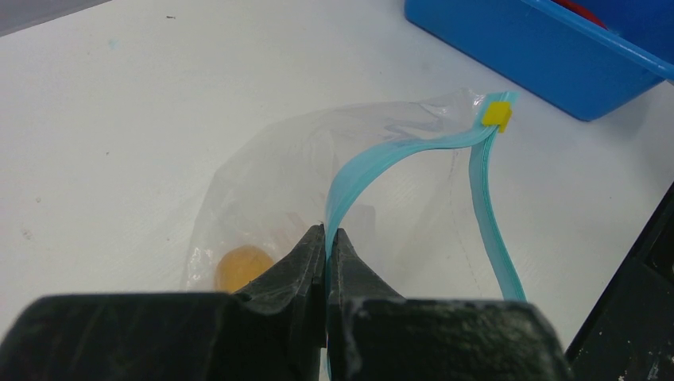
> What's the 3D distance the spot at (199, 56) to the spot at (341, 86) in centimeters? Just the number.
18.8
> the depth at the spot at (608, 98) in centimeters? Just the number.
43.9
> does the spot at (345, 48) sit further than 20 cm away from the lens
yes
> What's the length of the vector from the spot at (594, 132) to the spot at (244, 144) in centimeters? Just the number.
48.0
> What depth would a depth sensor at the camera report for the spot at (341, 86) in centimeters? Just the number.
45.8
